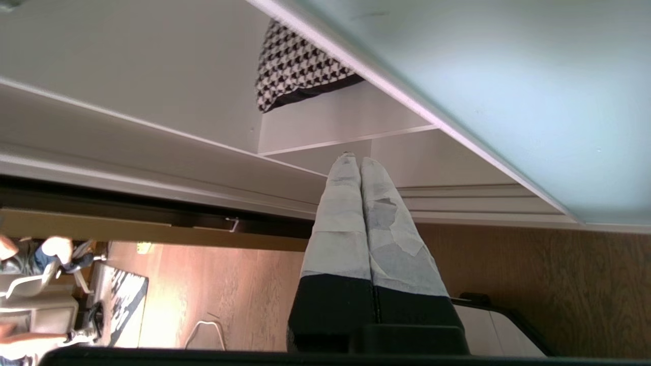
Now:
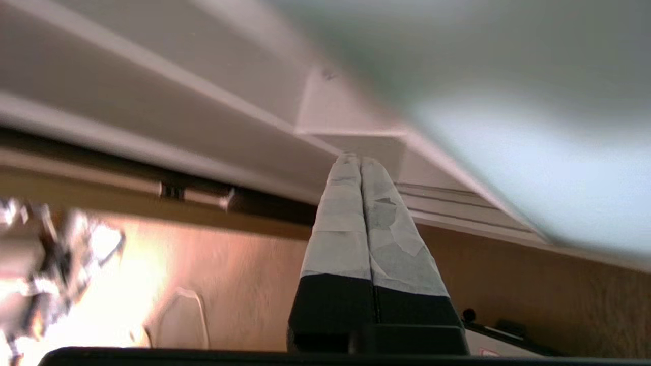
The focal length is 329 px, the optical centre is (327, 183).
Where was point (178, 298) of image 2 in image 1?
[198, 327]
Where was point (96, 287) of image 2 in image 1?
[127, 331]
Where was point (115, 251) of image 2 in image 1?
[140, 294]
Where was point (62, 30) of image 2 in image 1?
[72, 110]
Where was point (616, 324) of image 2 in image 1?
[562, 284]
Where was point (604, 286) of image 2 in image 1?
[548, 252]
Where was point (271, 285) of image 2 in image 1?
[277, 302]
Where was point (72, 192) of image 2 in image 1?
[90, 225]
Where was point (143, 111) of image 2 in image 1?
[133, 157]
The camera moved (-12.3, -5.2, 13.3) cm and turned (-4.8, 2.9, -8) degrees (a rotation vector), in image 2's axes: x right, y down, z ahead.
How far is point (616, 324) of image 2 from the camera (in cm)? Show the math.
Match in image 1: (562, 284)
Lens distortion: small
Corrected for the turn = (562, 284) rotated by (4.8, -2.9, 8) degrees = (519, 280)
Disparity in x = 519 - 616 = -97 px
Pixels from centre = 519 - 327 = 192 px
Depth = (focal length * move right - pixels from centre * move ahead) / disparity = (329 * (-12.3) - 192 * 13.3) / (-97) = (-4046.7 - 2553.6) / (-97) = -6600.3 / (-97) = 68.0 cm
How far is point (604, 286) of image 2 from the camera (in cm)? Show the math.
Match in image 1: (548, 252)
Lens distortion: small
Corrected for the turn = (548, 252) rotated by (4.8, -2.9, 8) degrees = (512, 249)
Disparity in x = 512 - 604 = -92 px
Pixels from centre = 512 - 327 = 185 px
Depth = (focal length * move right - pixels from centre * move ahead) / disparity = (329 * (-12.3) - 185 * 13.3) / (-92) = (-4046.7 - 2460.5) / (-92) = -6507.2 / (-92) = 70.7 cm
